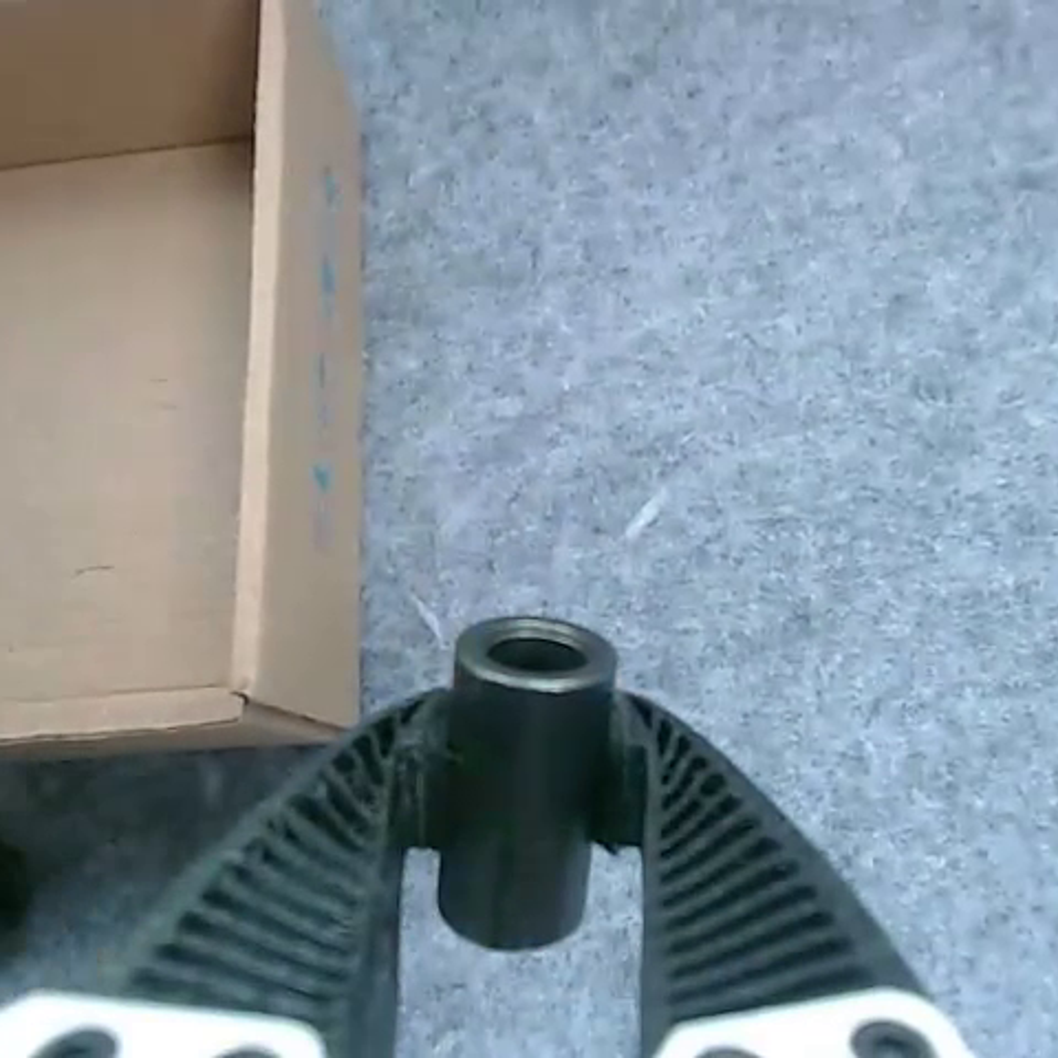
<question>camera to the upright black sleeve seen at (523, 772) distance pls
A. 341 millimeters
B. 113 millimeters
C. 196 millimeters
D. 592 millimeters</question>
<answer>B.</answer>
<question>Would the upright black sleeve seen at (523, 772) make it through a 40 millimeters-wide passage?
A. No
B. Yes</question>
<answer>B.</answer>
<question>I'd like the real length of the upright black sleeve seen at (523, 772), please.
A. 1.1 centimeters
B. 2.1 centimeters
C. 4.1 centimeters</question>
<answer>C.</answer>
